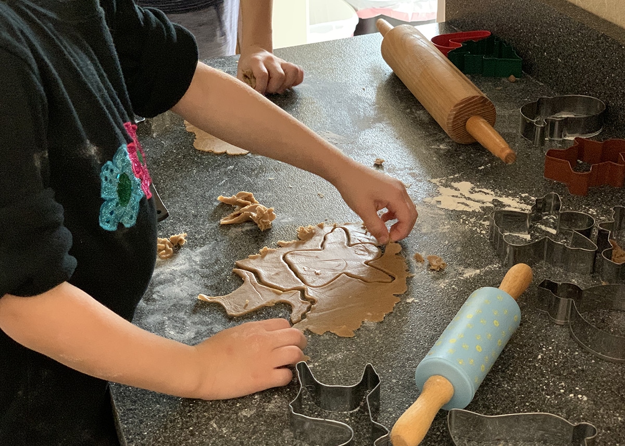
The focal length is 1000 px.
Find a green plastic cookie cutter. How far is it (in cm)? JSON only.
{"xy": [487, 58], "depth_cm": 129.1}
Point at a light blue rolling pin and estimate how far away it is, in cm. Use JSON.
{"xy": [463, 354], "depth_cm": 79.9}
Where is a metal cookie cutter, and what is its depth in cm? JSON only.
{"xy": [516, 428], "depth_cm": 78.2}
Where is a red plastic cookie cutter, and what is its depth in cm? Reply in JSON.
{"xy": [457, 39], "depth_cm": 134.4}
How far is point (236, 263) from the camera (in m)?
0.970
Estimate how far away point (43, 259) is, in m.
0.742
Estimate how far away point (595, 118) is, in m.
1.128
